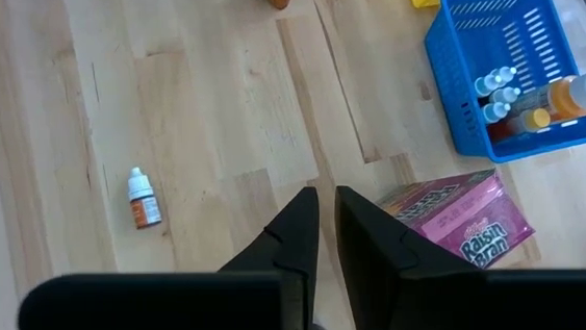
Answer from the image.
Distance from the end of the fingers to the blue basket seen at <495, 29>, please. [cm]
34
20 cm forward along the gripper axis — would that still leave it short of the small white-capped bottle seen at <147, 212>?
No
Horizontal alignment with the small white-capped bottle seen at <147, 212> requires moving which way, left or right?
left
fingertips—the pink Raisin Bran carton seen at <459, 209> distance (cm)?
11
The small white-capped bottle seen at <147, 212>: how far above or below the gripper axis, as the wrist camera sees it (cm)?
down 8
